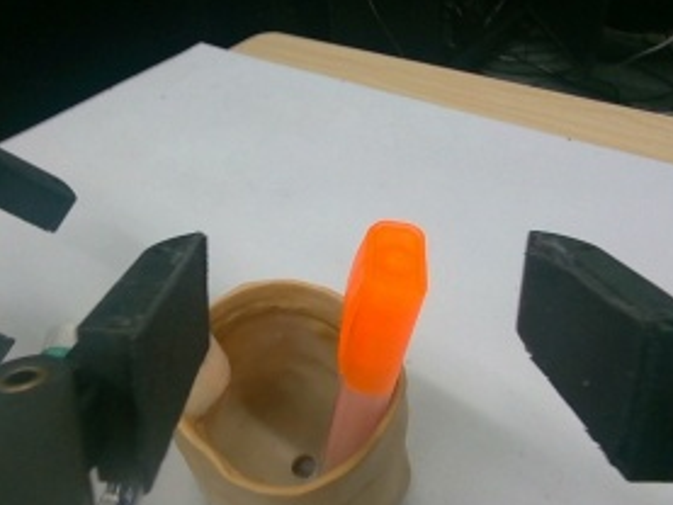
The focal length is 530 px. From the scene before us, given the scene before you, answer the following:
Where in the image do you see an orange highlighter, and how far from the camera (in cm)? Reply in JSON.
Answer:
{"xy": [380, 311], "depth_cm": 11.4}

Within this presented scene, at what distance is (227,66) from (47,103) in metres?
0.619

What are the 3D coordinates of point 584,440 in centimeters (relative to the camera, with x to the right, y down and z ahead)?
(9.6, 7.3, 21.0)

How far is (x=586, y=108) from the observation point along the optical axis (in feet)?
1.393

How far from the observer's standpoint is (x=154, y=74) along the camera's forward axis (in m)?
0.525

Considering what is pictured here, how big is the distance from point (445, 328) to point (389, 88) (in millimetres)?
295

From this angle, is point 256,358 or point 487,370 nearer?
point 256,358

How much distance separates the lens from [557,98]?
440 millimetres

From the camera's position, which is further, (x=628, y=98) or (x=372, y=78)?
(x=628, y=98)

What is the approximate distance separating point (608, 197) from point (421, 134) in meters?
0.133

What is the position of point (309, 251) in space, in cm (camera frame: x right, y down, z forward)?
(-1.6, -0.1, 30.7)

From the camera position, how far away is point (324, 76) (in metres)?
0.473

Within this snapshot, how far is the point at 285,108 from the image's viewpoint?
0.438 metres

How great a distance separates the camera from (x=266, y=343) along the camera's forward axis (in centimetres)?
20.2

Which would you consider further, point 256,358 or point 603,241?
point 603,241

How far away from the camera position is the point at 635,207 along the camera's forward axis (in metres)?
0.303

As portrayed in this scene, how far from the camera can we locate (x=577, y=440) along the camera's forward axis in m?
0.210
